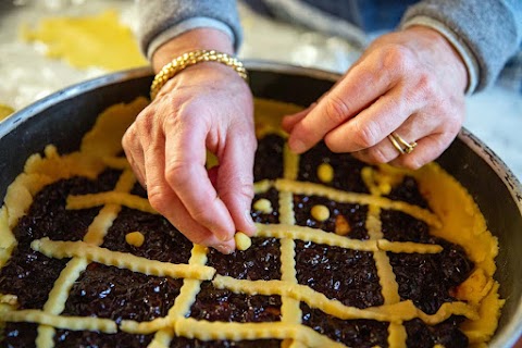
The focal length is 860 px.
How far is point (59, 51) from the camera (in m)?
0.877
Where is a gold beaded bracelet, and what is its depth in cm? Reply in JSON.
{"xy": [193, 61], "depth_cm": 63.9}
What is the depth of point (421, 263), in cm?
62.4
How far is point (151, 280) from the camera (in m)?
0.594
